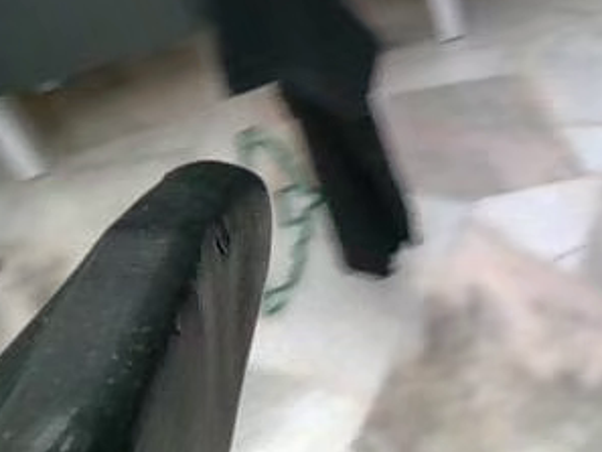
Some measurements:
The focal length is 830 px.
Identify whichever of the spot at (215,278) and the spot at (382,244) lies farther from the camera. Answer: spot at (382,244)
Which of these two is further from the camera: the spot at (546,414), the spot at (211,242)? Answer: spot at (546,414)
What's the depth to the spot at (570,325)? [cm] Number only. Answer: 87.3
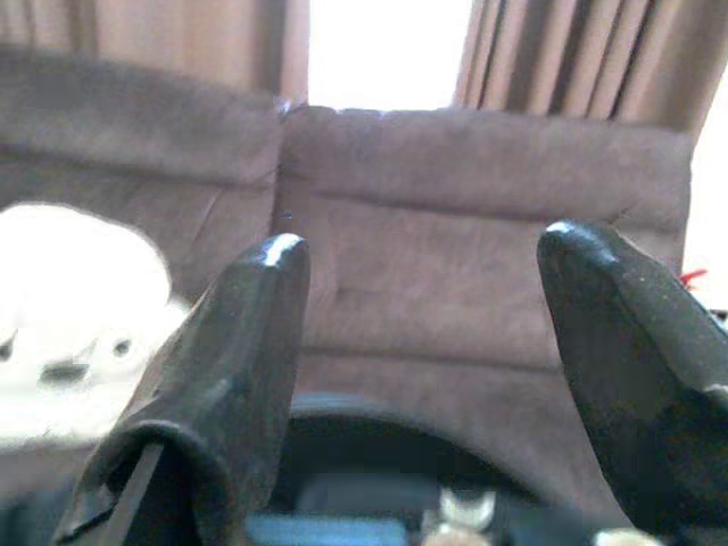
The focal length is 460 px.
Identify whichever of the spot at (710,91) and the spot at (207,182) lies farther from the camera. Answer: spot at (710,91)
Which of these two is further from the camera: the spot at (365,345), the spot at (653,349)? Answer: spot at (365,345)
What's the depth to the spot at (443,44)? [cm] Number only. Answer: 108.7
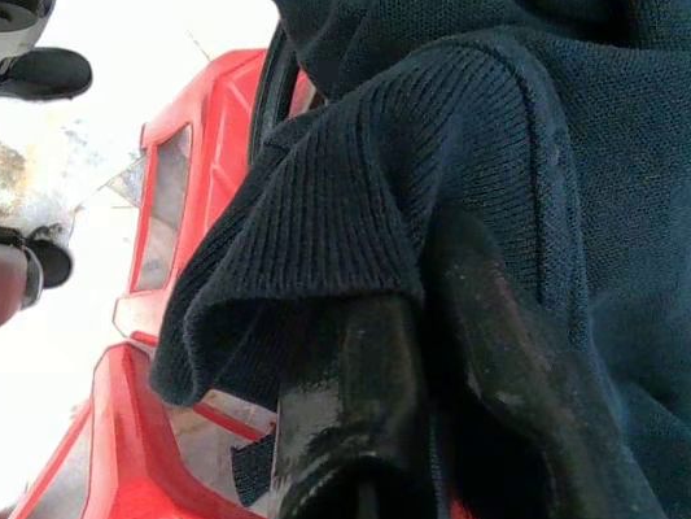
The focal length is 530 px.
Identify whichever of the spot at (305,4) and the spot at (204,349) lies farther from the camera. Answer: spot at (305,4)
Which of these two is further from the camera: the spot at (445,306), the spot at (33,109)? Answer: spot at (33,109)
What's the depth to the spot at (425,191)? [cm] Number only. Answer: 7.8
